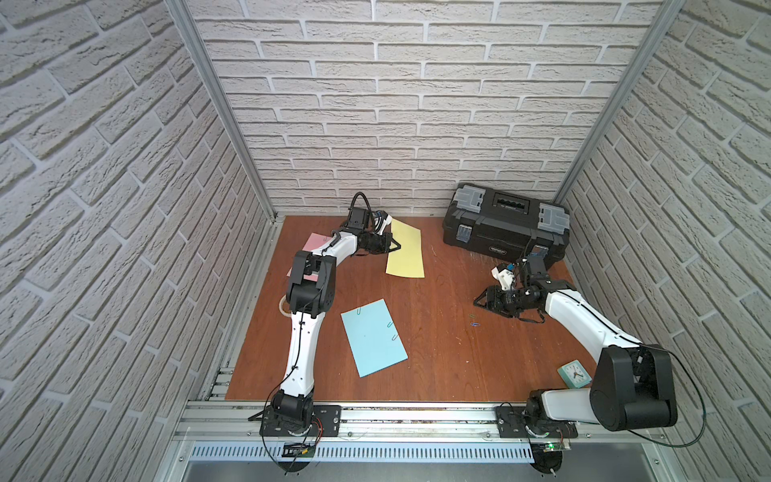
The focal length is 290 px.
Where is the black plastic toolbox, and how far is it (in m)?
(469, 204), 1.025 m
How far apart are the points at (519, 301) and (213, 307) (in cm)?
87.9
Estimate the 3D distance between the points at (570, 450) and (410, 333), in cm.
48.5
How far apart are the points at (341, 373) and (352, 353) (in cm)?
6.3
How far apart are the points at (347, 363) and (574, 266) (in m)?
0.90
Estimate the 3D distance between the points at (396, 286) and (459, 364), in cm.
31.7
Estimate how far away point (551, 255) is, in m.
0.96
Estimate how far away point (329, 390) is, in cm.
80.6
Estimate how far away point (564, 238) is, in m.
0.94
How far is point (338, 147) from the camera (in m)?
1.03
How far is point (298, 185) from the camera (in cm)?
115.8
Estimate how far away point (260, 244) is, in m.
1.18
